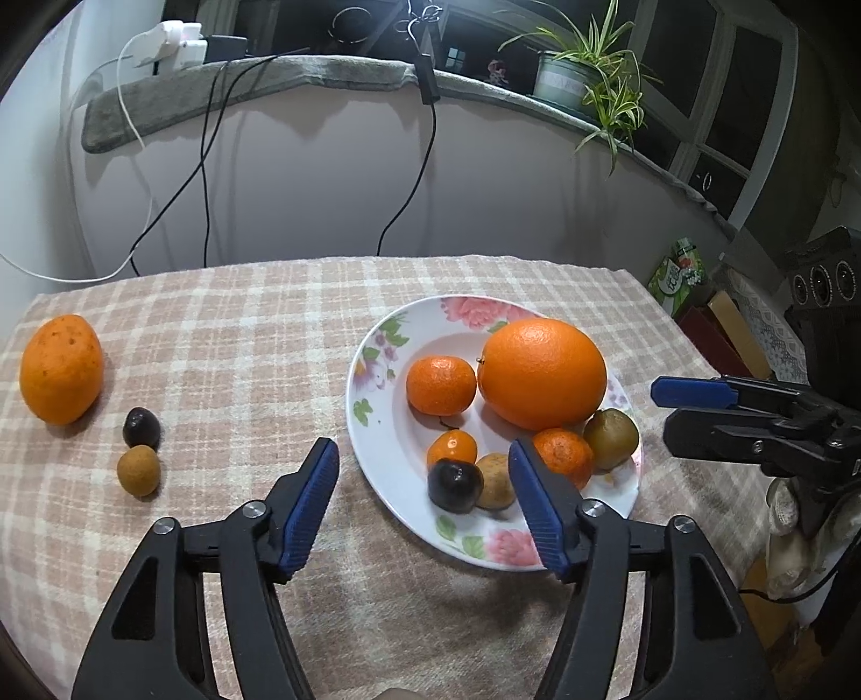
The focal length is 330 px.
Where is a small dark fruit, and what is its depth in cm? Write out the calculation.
Pixel: (456, 484)
Edges: (427, 481), (481, 491)
Span in the image = sqrt((481 - 427)**2 + (491 - 481)**2) = 55 px
Real span ~ 2.3 cm
Depth = focal length * real span / span in the image = 330 * 2.3 / 55 = 13.8 cm
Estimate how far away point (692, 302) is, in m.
0.620
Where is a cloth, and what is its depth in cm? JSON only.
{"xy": [240, 356], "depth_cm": 19.1}
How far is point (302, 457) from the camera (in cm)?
15.8
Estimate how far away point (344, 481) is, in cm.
15.6
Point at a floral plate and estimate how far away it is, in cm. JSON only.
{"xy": [390, 436], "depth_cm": 15.4}
